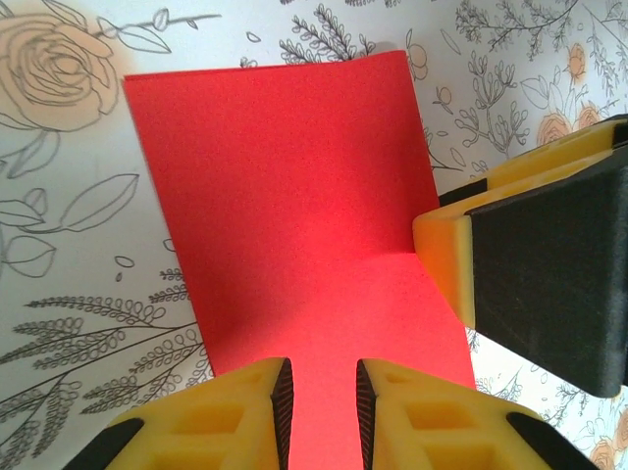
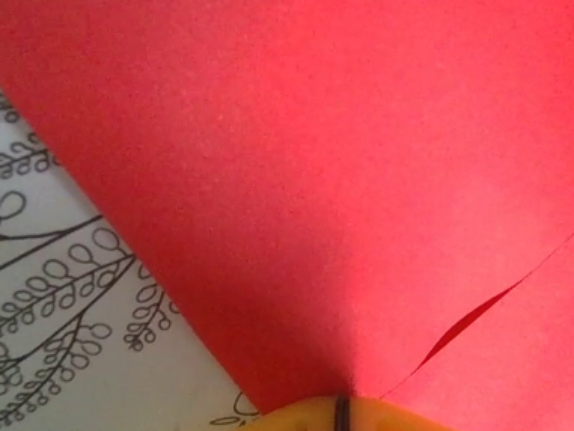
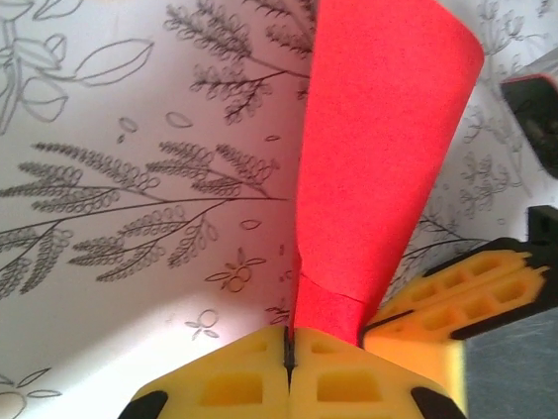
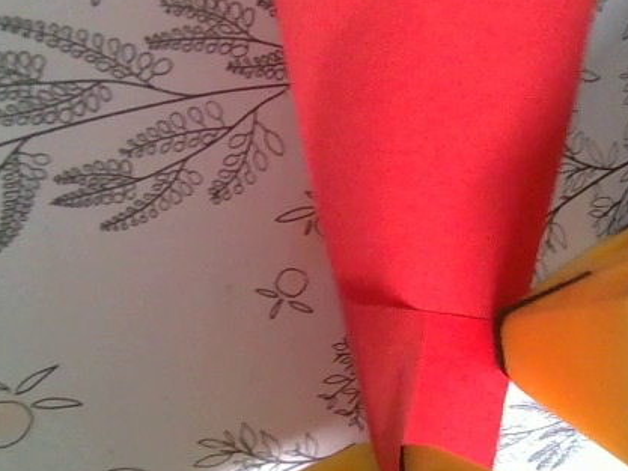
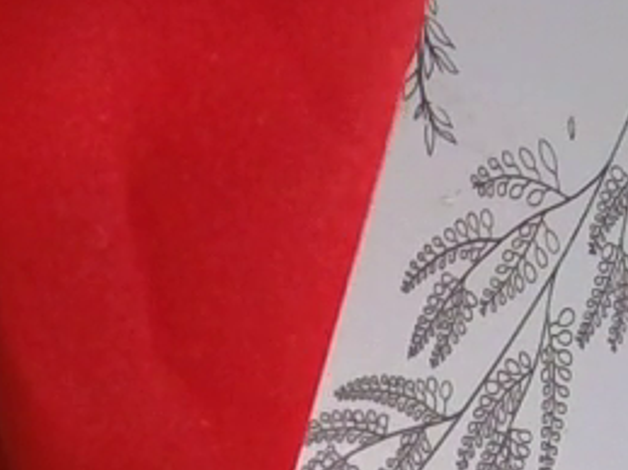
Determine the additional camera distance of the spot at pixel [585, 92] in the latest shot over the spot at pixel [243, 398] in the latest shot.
2 inches
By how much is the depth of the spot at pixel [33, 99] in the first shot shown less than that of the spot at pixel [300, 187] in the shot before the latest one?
1 inch
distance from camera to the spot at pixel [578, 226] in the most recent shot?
5 inches
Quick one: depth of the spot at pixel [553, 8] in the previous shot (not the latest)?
5 inches
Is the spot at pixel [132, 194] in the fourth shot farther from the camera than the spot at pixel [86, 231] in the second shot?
yep
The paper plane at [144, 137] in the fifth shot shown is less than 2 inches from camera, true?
nope
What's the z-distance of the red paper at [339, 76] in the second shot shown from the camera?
3 inches
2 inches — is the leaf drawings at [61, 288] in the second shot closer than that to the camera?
nope
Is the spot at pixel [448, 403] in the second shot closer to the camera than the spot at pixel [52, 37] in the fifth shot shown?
nope
